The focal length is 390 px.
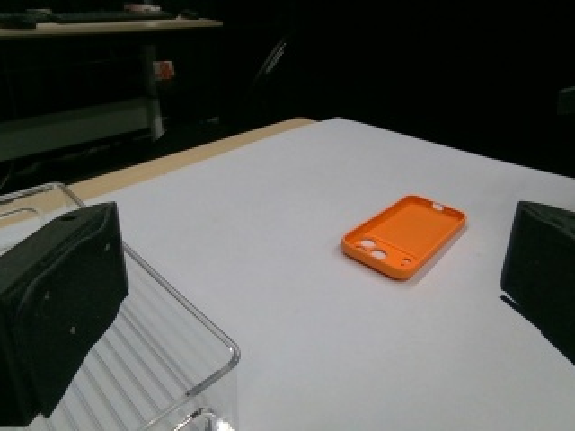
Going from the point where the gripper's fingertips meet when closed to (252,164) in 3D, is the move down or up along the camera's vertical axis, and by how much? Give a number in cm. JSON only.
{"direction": "up", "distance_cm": 7.6}

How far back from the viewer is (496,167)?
1.912 ft

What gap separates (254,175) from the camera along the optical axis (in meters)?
0.531

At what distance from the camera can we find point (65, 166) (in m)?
2.011

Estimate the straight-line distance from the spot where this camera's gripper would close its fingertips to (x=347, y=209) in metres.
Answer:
0.352

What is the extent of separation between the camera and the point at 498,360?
0.277 metres

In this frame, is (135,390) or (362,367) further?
(362,367)

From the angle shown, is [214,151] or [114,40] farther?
[114,40]

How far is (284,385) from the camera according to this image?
25.5 centimetres

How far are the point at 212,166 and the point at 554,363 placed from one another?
0.443 metres

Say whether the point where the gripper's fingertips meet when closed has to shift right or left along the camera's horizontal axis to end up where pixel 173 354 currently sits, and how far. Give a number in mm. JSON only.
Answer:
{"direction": "left", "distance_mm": 90}

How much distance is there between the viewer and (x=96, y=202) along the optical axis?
0.461m

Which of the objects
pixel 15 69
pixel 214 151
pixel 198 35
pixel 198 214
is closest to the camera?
pixel 198 214

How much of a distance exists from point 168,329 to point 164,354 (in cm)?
2.4

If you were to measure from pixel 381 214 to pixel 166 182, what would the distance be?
275 millimetres

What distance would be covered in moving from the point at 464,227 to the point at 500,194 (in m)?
0.115

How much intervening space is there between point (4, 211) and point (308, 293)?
0.257 m

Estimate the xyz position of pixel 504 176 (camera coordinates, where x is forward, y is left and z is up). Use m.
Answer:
(0.553, -0.309, 0.055)

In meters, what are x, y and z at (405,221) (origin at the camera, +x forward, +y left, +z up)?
(0.436, -0.132, -0.007)

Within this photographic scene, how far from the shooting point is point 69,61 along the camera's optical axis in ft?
5.724

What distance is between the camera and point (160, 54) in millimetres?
2061

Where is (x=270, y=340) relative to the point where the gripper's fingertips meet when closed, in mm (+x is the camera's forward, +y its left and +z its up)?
(176, 23, -90)

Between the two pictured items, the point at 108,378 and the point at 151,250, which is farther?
the point at 151,250

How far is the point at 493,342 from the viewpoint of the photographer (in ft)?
0.953

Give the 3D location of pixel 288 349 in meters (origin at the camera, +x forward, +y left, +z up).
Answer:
(0.281, -0.001, -0.097)

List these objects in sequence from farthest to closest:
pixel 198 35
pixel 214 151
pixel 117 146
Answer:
pixel 117 146
pixel 198 35
pixel 214 151

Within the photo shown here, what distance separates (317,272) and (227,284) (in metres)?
0.082
